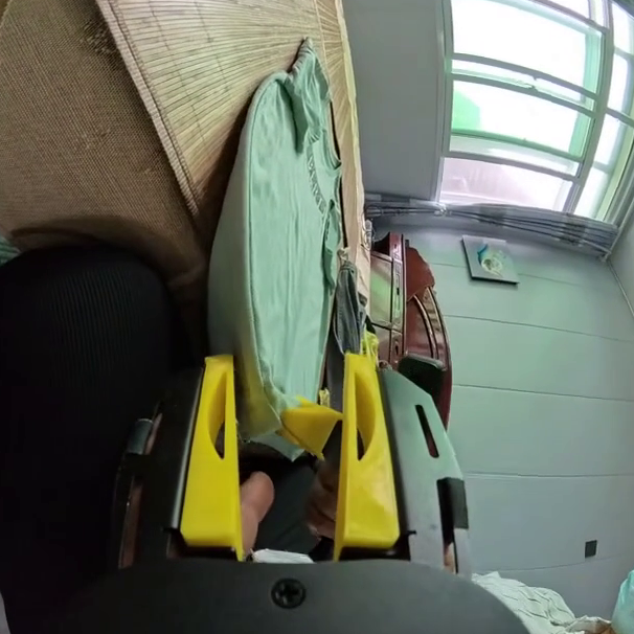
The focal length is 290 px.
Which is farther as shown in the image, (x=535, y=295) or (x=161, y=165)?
(x=535, y=295)

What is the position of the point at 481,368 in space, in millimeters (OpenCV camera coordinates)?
(1081, 300, 1753)

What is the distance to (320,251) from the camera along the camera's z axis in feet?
2.09

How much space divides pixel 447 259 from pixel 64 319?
2601mm

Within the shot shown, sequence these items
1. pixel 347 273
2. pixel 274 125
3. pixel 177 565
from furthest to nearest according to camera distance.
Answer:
1. pixel 347 273
2. pixel 274 125
3. pixel 177 565

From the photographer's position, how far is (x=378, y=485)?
0.07 metres

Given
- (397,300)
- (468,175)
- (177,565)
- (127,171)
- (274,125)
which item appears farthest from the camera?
(468,175)

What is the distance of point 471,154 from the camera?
6.835ft

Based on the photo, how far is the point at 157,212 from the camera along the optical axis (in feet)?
0.55

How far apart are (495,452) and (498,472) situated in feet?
0.39

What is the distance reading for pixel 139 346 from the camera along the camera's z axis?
15.0 centimetres

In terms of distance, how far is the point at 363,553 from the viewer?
55 mm

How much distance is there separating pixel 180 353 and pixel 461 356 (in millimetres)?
1961

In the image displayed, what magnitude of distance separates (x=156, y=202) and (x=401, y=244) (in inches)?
92.21

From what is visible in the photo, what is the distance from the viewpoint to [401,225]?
103.18 inches

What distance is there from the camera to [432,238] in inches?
99.64

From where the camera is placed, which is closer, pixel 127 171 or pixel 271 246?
pixel 127 171

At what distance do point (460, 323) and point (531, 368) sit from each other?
592 mm

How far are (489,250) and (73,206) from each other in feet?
9.18

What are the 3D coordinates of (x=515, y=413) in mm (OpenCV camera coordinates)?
(1242, 541, 1537)

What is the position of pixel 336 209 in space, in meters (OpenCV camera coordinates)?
(0.054, -0.284, 0.764)

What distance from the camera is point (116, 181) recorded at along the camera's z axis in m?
0.14
